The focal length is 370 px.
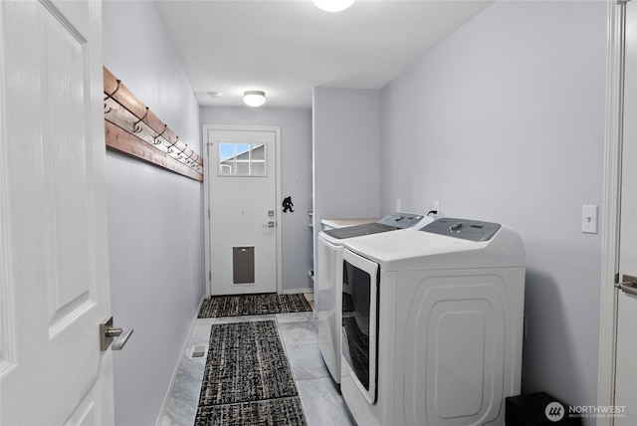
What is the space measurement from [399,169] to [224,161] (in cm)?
224

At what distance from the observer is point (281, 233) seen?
4.68 metres

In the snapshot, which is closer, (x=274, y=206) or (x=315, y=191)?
(x=315, y=191)

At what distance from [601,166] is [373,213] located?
248 cm

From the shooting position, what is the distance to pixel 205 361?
2.86 metres

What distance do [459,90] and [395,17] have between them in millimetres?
616

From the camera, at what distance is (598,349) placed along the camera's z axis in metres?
1.49

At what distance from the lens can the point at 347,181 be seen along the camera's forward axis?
3.81 m

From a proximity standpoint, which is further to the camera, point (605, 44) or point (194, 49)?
point (194, 49)

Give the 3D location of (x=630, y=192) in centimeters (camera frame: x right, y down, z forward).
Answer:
(112, -7, 134)

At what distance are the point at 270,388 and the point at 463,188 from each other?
181 centimetres

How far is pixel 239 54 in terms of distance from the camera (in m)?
2.81

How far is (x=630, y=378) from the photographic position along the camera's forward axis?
136 centimetres

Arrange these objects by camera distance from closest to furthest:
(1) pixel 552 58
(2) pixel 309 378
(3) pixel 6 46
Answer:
(3) pixel 6 46, (1) pixel 552 58, (2) pixel 309 378

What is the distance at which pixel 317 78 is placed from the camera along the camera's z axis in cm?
343

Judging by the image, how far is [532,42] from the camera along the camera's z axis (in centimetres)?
182

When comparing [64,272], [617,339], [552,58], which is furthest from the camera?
[552,58]

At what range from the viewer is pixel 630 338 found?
1.35m

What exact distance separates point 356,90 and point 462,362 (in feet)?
9.50

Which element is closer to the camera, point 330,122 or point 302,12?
point 302,12

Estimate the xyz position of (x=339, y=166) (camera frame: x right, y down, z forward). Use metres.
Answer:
(0.22, -0.47, 3.79)

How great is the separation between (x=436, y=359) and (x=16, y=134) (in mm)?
1636

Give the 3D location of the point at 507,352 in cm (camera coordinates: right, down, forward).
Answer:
(87, 64, 172)
